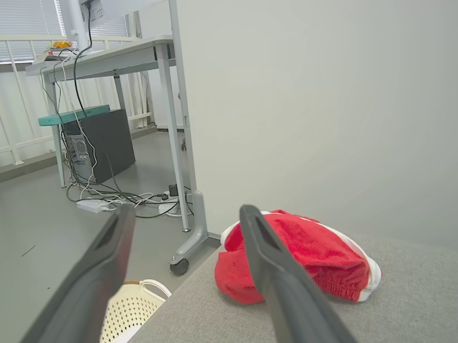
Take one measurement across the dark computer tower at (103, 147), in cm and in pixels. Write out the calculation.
Actual size ~ 44.4 cm
Opposite edges: (69, 155), (131, 141)
Size in pixels = sqrt((131 - 69)**2 + (155 - 141)**2) = 64 px
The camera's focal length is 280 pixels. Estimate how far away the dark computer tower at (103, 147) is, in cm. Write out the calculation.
Distance from the camera = focal length * actual size / size in pixels = 280 * 44.4 / 64 = 194.2 cm
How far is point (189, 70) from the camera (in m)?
0.818
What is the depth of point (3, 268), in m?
1.169
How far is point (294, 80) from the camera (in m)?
0.663
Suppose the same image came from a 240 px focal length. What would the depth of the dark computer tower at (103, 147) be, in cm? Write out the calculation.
Distance from the camera = focal length * actual size / size in pixels = 240 * 44.4 / 64 = 166.5 cm
